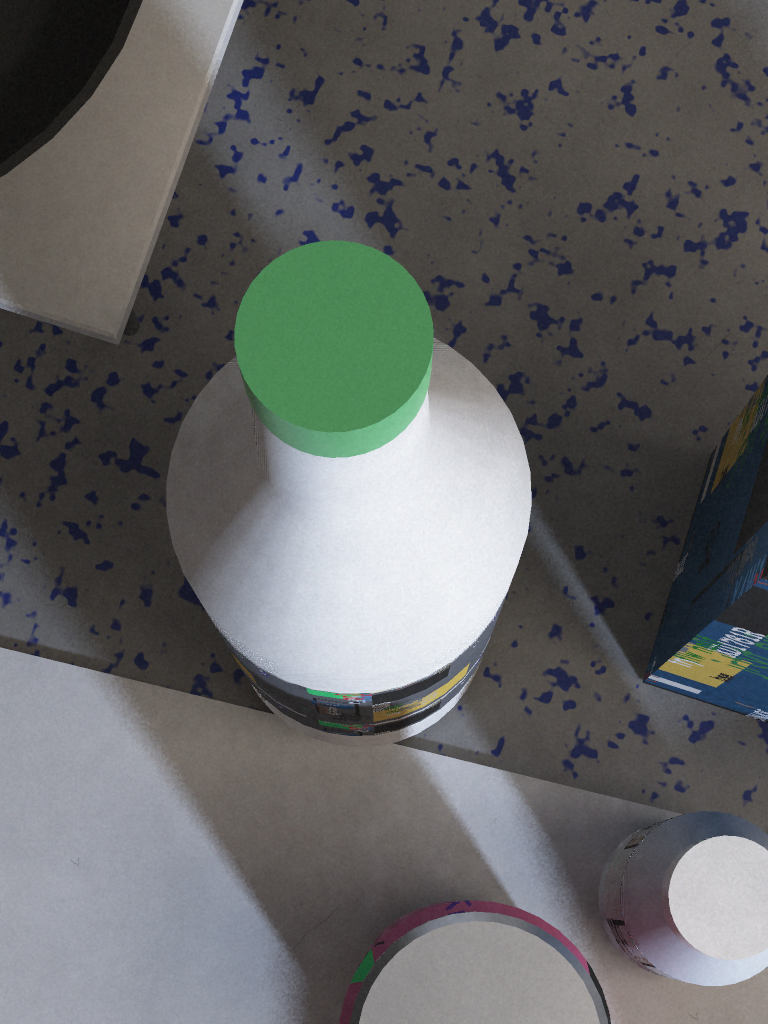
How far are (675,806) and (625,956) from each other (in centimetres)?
4.6

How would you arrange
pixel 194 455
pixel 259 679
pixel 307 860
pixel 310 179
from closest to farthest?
pixel 194 455 → pixel 259 679 → pixel 307 860 → pixel 310 179

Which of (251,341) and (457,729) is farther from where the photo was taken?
(457,729)

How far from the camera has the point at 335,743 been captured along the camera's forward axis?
0.58m

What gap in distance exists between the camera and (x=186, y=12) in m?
0.53

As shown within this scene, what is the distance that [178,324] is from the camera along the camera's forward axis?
0.61 metres

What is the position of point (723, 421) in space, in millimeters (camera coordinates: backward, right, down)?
(-605, 104, -28)

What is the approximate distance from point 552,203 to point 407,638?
262mm

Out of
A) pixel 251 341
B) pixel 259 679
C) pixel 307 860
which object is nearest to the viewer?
pixel 251 341

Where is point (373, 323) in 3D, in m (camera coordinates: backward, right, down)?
(-0.296, -0.002, -0.028)

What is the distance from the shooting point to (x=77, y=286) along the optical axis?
514 mm

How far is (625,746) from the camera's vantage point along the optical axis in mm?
586

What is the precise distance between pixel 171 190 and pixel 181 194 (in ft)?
0.32

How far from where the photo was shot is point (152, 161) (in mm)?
521

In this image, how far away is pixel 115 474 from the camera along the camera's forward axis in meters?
0.60

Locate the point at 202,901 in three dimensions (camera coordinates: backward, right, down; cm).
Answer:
(-57.5, -5.3, 11.4)

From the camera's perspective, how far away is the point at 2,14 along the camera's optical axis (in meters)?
0.53

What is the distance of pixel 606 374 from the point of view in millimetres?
608

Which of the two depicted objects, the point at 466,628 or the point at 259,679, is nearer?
the point at 466,628

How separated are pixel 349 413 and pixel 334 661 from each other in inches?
4.44

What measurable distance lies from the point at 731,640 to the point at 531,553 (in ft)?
0.42

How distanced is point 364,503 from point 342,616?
0.144 ft

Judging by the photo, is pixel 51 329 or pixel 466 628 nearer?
pixel 466 628
